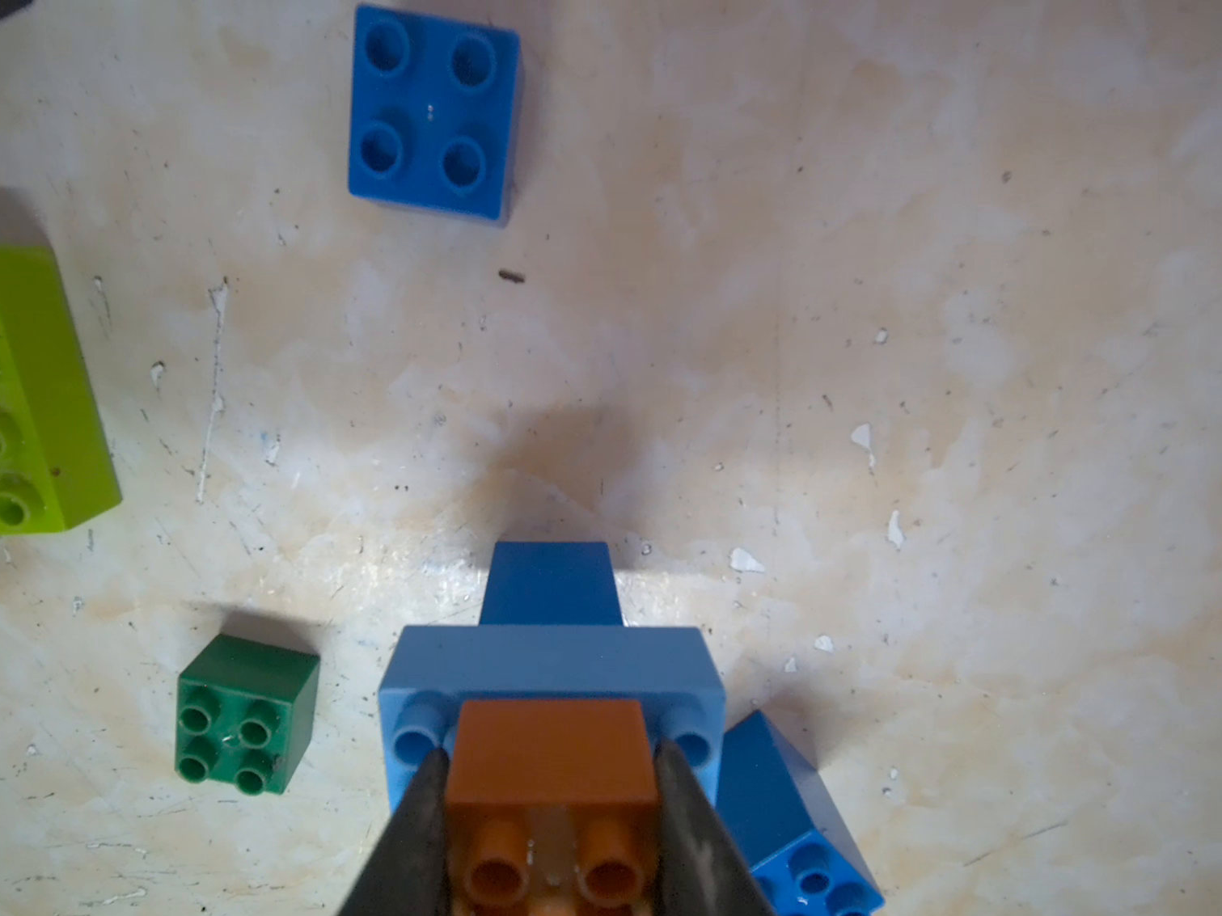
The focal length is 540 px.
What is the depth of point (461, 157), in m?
0.11
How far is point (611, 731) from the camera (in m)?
0.09
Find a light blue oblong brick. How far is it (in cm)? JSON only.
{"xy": [547, 664], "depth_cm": 10.3}
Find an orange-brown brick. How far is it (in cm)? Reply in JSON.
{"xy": [551, 738], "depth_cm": 8.7}
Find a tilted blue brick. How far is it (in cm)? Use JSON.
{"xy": [786, 807], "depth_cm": 14.0}
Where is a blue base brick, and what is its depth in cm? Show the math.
Position in the image: (549, 583)
Edges: (486, 582), (615, 584)
Size in pixels = √((615 - 486)² + (584 - 582)²) = 129 px
True size ≈ 3.2 cm
Depth = focal length × true size / size in pixels = 540 × 3.2 / 129 = 13.4 cm
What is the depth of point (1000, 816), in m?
0.18
